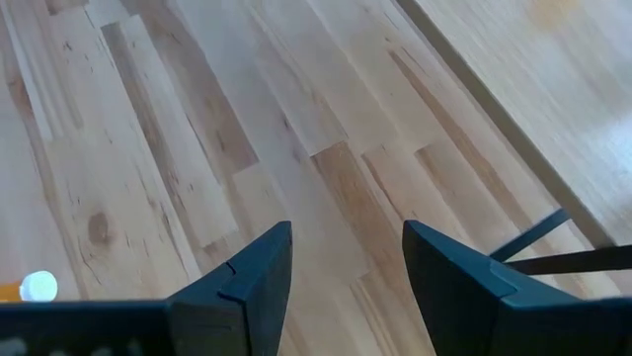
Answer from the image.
What's the range from the camera to pixel column 600, row 186?
Options: 15.0 cm | 24.7 cm
Answer: 15.0 cm
Give me the range from the camera to pixel column 574, row 238.
Options: 13.6 cm | 29.0 cm
Answer: 29.0 cm
Camera-to-pixel column 245, row 280 range?
Options: 6.5 cm | 11.6 cm
Answer: 6.5 cm
Check whether the distance from the camera to pixel column 441, row 55 is below 40 cm.
Options: No | Yes
Answer: Yes
Work out how far pixel column 164, row 277 is from the camera's viewpoint.
Options: 13.3 cm | 26.7 cm | 6.6 cm
Answer: 26.7 cm
